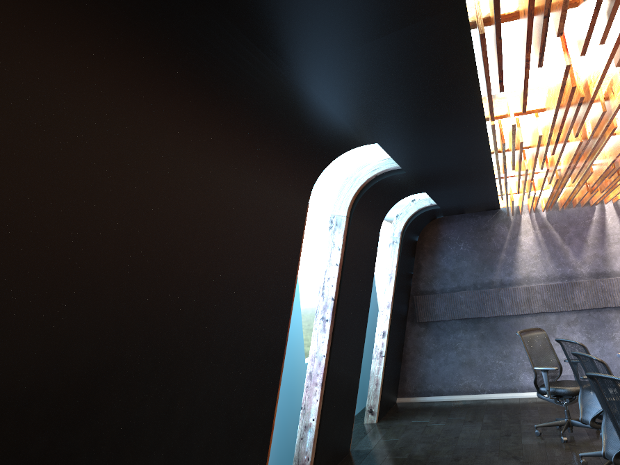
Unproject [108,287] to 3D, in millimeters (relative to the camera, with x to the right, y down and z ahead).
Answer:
(-894, 239, 2753)

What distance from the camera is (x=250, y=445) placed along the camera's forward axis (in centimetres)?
470

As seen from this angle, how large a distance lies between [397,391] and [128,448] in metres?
8.37

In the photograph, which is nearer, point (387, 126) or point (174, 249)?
point (174, 249)

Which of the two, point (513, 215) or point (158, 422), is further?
point (513, 215)

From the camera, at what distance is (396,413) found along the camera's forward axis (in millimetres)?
10150

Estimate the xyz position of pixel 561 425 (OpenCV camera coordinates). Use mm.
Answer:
(3024, 2292, 7816)

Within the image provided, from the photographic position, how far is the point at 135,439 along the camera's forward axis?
3187mm

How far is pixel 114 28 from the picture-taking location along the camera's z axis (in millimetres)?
2281

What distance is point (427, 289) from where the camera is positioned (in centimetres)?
1104

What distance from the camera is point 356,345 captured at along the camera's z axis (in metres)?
7.57

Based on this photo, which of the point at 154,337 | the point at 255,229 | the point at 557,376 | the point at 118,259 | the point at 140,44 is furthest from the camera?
the point at 557,376

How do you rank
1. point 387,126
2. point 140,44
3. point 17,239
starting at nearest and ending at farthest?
point 17,239 < point 140,44 < point 387,126

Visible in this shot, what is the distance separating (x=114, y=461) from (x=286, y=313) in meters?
2.16

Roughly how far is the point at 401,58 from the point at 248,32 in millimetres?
921

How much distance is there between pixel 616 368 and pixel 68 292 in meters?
9.69

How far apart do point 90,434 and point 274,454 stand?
4.44 meters

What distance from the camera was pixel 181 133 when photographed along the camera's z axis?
3072 millimetres

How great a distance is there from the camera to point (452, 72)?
137 inches

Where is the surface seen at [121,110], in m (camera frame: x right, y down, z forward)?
(-0.82, -0.53, 2.60)

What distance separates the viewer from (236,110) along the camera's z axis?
3.40 metres

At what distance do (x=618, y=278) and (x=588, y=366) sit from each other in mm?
5469

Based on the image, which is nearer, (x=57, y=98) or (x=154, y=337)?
(x=57, y=98)
